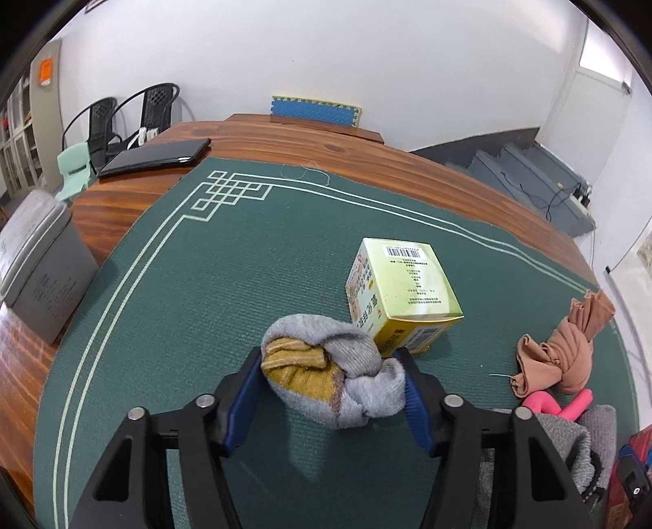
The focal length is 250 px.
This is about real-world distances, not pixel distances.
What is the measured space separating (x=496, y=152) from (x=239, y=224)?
6.926 ft

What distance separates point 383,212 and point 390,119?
1616 mm

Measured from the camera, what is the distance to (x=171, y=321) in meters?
0.125

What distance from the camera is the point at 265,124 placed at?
35.6 cm

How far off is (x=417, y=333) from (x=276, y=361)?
6.8 centimetres

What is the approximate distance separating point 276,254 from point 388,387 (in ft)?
0.390

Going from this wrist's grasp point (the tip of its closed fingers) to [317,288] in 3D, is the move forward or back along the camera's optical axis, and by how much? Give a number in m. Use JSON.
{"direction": "forward", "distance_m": 0.030}

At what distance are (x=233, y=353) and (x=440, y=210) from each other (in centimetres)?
26.2

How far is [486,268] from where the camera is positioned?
0.216 m

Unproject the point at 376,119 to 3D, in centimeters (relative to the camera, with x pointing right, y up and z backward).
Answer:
(31.6, 113.4, -140.4)

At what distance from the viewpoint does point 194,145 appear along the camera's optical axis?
25.3cm

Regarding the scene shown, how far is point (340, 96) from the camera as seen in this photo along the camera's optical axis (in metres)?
1.280

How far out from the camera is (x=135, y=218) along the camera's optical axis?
172 mm

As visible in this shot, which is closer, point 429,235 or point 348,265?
point 348,265

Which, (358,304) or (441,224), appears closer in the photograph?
(358,304)

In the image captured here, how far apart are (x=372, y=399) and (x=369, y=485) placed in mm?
54

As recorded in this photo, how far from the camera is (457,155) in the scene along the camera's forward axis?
5.007ft

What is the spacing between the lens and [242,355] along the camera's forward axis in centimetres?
12.4

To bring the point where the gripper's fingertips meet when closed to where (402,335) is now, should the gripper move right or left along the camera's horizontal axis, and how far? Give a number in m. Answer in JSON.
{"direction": "right", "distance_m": 0.035}

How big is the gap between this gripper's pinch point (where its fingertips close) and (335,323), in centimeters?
3.7

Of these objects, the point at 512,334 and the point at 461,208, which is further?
the point at 461,208

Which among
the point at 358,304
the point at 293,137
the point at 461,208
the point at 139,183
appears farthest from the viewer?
the point at 293,137

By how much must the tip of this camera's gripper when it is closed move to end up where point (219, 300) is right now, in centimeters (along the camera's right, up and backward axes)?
(-6.7, 2.7, -1.0)

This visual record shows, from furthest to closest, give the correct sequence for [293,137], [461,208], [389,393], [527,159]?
[527,159], [293,137], [461,208], [389,393]

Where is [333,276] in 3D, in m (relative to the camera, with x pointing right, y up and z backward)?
(0.003, 0.007, -0.169)

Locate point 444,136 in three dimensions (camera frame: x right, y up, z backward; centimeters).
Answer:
(82.6, 108.3, -142.8)

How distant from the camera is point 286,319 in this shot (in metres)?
0.103
